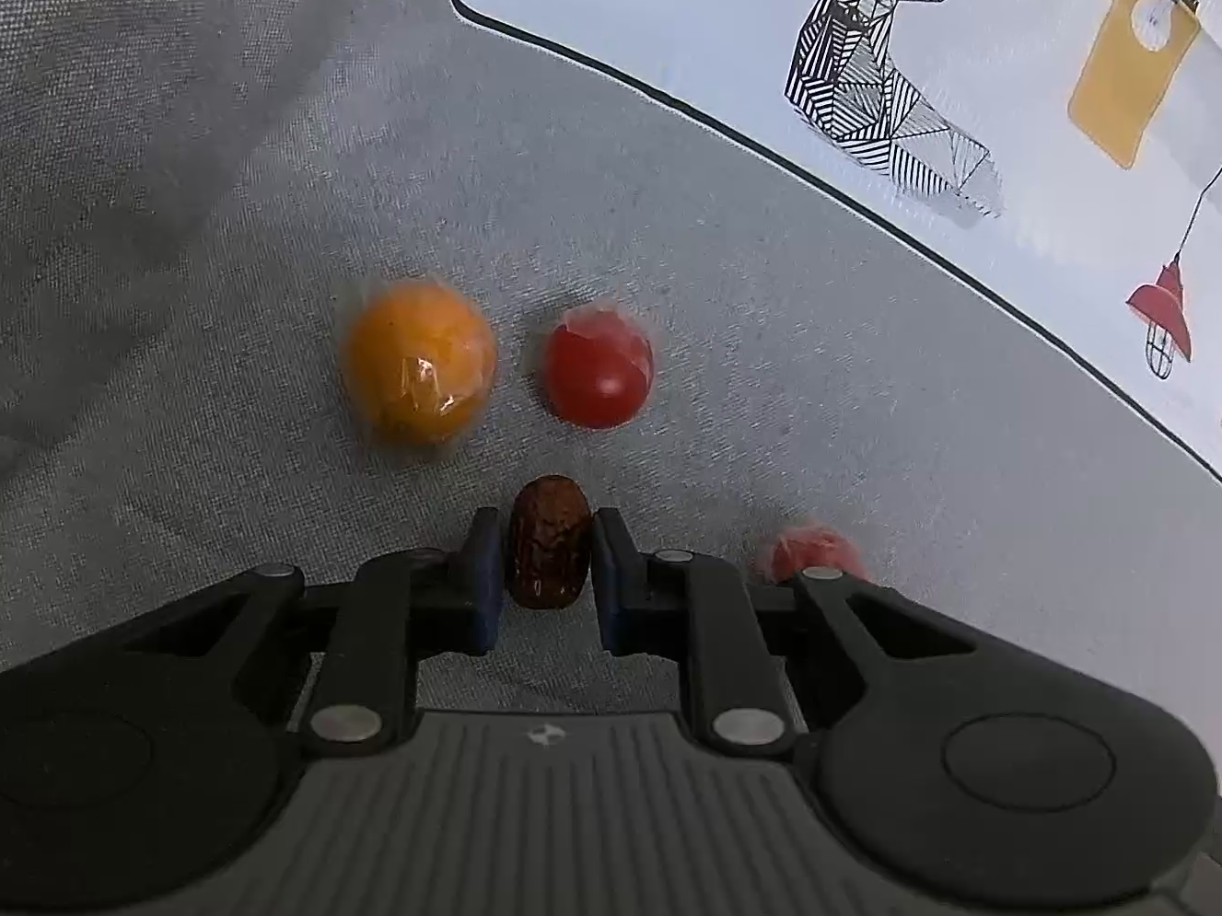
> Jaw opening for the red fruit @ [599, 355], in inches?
1.1 inches
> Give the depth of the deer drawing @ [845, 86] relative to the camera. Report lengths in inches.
10.4 inches
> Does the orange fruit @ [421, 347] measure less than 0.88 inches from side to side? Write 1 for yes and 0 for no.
0
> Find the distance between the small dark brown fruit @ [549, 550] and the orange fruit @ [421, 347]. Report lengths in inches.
2.1 inches
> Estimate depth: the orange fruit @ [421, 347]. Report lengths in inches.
6.0 inches
